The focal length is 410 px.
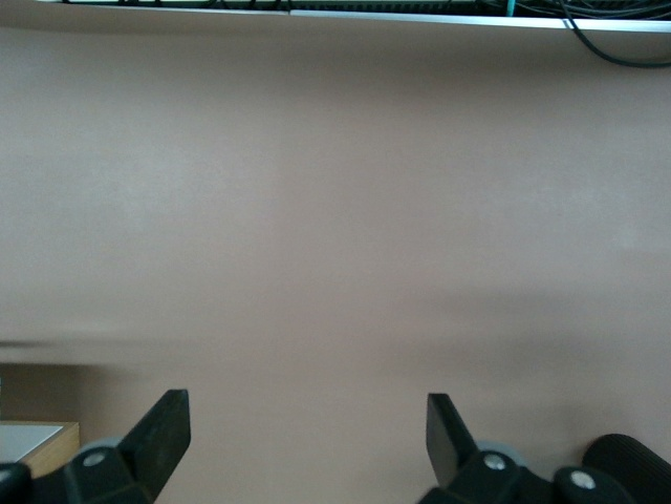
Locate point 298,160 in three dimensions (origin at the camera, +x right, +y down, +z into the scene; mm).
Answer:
(-52, -121, 528)

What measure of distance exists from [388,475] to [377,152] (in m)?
0.44

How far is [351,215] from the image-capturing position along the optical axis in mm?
533

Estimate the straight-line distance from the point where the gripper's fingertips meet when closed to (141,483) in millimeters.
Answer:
68

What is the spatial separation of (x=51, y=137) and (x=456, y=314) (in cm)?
58.2

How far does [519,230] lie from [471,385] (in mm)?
219

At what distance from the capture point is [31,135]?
52.5 centimetres

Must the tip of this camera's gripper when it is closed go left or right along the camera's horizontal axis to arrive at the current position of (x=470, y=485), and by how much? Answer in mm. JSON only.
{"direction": "right", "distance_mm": 42}

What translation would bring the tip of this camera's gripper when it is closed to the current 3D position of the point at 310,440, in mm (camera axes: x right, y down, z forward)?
(-27, 197, 393)

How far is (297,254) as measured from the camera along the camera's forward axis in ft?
1.76

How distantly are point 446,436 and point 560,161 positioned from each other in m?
0.51

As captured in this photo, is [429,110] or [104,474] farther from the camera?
[429,110]

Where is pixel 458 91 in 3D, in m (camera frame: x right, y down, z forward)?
(0.156, -0.209, 0.522)

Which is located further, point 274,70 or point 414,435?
point 414,435

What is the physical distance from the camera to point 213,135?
525 millimetres

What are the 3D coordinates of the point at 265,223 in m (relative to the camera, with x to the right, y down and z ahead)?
(-0.095, -0.040, 0.534)

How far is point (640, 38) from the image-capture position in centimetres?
51.5

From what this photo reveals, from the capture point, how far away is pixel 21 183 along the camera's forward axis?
53.0 cm

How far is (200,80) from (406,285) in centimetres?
37.7

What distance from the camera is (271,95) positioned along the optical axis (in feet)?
1.71

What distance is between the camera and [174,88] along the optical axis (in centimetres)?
52.1

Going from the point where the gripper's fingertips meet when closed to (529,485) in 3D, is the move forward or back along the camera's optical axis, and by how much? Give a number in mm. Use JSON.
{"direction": "back", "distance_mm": 63}

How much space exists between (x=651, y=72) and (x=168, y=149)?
634mm

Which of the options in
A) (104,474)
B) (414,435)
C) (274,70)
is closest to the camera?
(104,474)

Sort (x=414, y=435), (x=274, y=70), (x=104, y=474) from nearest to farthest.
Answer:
(x=104, y=474), (x=274, y=70), (x=414, y=435)

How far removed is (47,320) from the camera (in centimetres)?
54.3
